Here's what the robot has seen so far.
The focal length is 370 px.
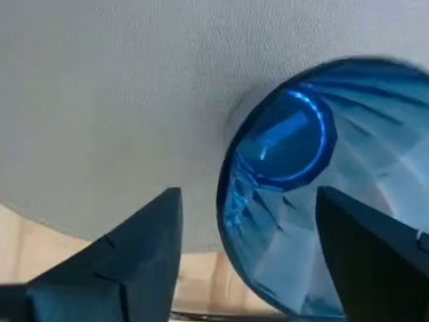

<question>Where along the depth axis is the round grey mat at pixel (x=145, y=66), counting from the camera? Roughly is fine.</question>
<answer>~21 cm.</answer>
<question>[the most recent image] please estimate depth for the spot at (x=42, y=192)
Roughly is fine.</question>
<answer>~23 cm.</answer>
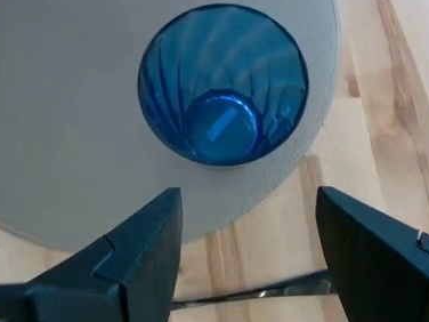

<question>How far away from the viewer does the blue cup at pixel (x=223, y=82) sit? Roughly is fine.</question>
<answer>~29 cm.</answer>
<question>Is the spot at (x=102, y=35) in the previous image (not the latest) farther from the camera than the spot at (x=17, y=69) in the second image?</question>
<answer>No.</answer>
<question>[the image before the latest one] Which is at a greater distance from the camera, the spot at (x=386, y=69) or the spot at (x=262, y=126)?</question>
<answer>The spot at (x=262, y=126).</answer>
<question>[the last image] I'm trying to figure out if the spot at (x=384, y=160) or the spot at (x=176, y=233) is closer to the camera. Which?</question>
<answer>The spot at (x=176, y=233).</answer>
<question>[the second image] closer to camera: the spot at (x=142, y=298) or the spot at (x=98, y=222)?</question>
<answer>The spot at (x=142, y=298).</answer>
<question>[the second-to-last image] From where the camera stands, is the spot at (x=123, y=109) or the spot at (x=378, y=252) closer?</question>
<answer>The spot at (x=378, y=252).</answer>
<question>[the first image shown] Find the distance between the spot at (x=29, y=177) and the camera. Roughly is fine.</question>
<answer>~22 cm.</answer>
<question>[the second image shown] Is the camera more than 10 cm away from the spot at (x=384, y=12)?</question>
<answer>Yes.</answer>
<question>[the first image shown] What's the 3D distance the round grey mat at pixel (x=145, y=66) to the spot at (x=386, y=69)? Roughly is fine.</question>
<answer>~14 cm.</answer>
